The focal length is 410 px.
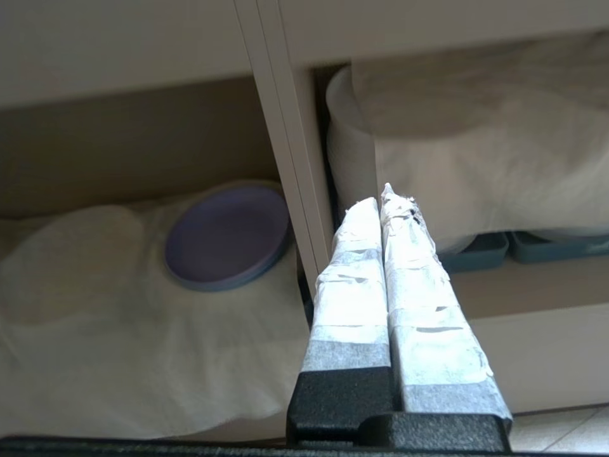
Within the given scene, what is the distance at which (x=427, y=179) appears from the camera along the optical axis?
1.616 feet

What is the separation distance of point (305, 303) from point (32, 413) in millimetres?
471

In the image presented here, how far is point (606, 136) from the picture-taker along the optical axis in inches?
17.77

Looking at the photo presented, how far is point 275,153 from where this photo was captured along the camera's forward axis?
367mm

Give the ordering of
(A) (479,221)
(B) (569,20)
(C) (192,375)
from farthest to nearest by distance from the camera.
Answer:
(C) (192,375)
(A) (479,221)
(B) (569,20)

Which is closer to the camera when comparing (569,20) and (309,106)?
(569,20)

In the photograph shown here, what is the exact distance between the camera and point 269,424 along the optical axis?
75.3 cm

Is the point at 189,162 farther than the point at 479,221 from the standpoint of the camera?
Yes

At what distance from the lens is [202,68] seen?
0.317 metres

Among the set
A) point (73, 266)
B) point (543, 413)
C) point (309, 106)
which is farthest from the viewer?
point (543, 413)

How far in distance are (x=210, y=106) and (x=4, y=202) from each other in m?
0.481

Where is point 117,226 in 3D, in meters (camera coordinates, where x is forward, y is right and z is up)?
(0.712, -0.308, 0.003)

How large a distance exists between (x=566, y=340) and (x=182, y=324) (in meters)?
0.562

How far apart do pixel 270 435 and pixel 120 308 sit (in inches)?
14.92

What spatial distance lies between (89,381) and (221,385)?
0.626 feet

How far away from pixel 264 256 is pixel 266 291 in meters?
0.049

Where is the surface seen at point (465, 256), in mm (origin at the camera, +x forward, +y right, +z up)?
(578, 236, -42)

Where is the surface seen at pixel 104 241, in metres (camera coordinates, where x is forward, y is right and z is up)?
(0.697, -0.320, -0.021)

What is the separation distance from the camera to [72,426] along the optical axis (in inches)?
26.87

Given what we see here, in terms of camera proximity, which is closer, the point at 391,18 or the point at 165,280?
the point at 391,18

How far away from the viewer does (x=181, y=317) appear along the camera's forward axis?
58.1 cm

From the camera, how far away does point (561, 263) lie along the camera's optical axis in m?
0.577

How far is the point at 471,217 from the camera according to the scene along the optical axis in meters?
0.533
